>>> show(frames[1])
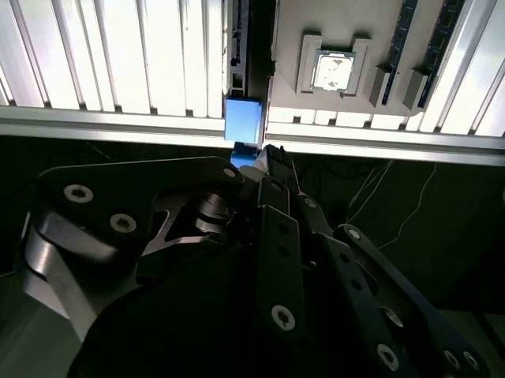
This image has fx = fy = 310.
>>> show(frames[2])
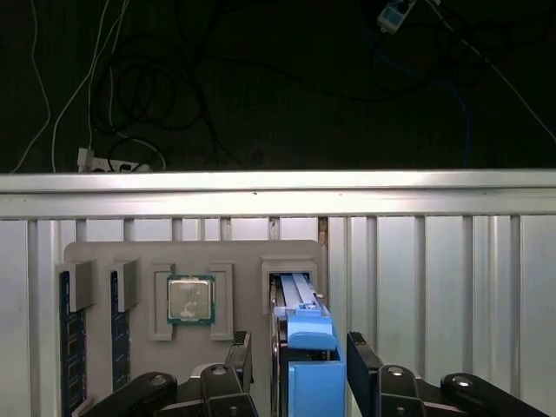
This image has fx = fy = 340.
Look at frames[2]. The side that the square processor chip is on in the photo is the left.
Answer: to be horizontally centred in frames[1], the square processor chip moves left.
